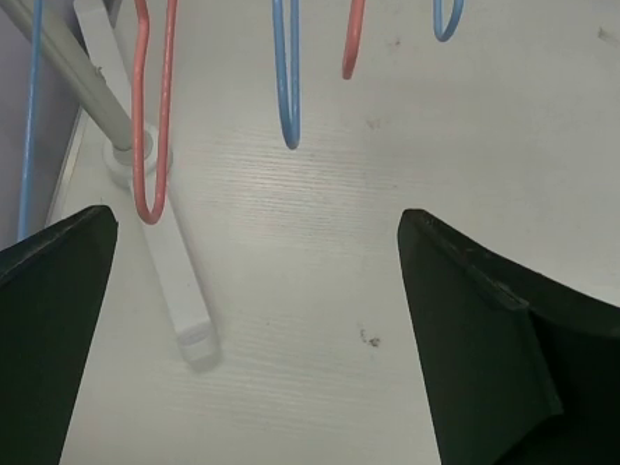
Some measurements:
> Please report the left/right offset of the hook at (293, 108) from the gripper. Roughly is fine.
23mm to the right
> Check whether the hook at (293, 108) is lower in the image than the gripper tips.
no
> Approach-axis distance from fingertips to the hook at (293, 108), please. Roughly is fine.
268mm
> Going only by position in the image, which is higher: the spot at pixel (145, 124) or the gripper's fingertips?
the spot at pixel (145, 124)
